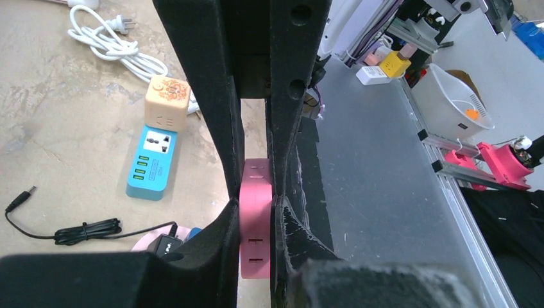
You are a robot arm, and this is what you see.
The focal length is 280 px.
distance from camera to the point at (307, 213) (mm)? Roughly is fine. 487 millimetres.
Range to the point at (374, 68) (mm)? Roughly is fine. 889 millimetres.
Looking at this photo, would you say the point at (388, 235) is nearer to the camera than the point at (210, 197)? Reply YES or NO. NO.
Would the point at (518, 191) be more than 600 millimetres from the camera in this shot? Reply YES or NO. YES.
